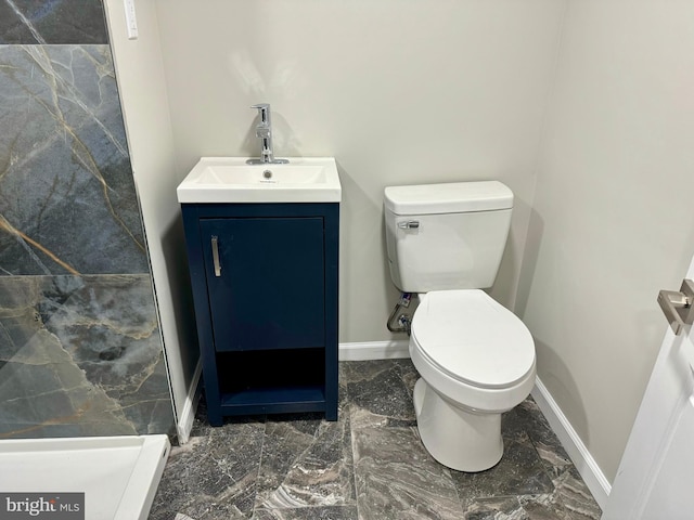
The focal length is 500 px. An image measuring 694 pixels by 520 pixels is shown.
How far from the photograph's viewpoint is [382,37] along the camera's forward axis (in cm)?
163

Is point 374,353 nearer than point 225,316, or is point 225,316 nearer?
point 225,316

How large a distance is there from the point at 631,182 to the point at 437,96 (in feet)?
2.29

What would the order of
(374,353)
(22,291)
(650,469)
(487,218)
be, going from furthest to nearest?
1. (374,353)
2. (487,218)
3. (22,291)
4. (650,469)

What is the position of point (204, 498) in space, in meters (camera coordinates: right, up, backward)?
(-0.44, -0.74, -1.54)

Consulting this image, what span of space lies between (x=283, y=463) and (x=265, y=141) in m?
1.08

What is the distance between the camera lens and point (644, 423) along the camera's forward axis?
1.00 meters

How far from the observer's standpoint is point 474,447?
63.4 inches

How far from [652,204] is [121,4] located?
4.71ft

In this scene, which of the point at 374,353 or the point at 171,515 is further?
the point at 374,353

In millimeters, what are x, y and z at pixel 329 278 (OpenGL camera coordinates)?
(-57, -60, -1574)

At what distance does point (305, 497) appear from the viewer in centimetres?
154

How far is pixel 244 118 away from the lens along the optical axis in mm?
1726

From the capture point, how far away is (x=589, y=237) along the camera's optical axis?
60.5 inches

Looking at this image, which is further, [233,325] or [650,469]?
[233,325]

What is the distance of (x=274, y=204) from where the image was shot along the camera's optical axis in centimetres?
145

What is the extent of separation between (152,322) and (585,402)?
1.38m

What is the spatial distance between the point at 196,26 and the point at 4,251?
88 centimetres

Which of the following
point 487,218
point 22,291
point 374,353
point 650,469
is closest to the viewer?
point 650,469

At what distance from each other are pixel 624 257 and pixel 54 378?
5.66 feet

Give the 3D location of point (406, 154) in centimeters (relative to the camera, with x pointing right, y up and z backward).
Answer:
(21, 38, -181)

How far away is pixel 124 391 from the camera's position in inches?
62.7

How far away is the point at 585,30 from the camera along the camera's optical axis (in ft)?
5.04
